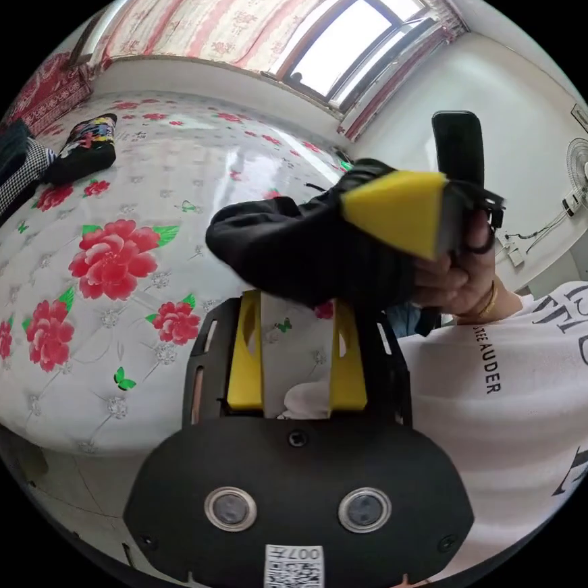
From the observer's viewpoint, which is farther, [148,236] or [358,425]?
[148,236]

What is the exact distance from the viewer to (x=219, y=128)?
0.689m

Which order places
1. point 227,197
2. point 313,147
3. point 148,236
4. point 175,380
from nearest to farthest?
point 175,380 < point 148,236 < point 227,197 < point 313,147

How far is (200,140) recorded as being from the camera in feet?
1.822

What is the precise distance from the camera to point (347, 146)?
1.534 meters

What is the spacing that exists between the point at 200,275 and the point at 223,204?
0.228 metres

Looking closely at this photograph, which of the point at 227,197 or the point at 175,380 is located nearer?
the point at 175,380

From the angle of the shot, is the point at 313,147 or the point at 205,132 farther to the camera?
the point at 313,147

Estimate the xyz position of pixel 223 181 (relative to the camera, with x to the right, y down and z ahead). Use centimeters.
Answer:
(-21.1, -32.9, 48.3)

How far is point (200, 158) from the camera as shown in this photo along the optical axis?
1.604ft

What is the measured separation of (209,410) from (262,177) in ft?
2.344

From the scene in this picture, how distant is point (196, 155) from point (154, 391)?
0.681 metres

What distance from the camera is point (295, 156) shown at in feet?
2.944

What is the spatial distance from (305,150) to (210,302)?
129.9 centimetres

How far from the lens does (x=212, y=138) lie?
0.598 metres

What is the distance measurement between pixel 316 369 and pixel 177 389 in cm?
23.3

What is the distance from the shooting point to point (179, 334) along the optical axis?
24.9 cm

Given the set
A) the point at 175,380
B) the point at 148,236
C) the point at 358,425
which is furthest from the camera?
the point at 148,236

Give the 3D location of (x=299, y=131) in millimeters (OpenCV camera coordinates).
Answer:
(32, -1405, 1290)

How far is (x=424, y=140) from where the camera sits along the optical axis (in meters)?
0.970

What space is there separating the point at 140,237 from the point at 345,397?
15.86 inches

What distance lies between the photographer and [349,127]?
4.164 feet

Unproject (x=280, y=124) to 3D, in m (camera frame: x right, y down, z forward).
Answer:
(-0.126, -1.383, 1.180)
